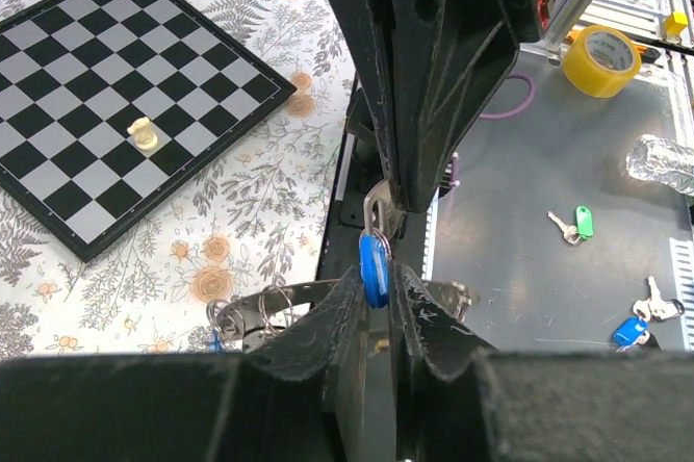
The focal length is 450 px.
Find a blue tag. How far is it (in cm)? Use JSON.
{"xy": [633, 327], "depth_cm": 54.3}
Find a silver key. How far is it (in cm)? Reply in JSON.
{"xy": [569, 230], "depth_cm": 59.1}
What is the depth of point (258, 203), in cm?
53.3
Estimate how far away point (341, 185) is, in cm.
56.1
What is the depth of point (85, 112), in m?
0.517
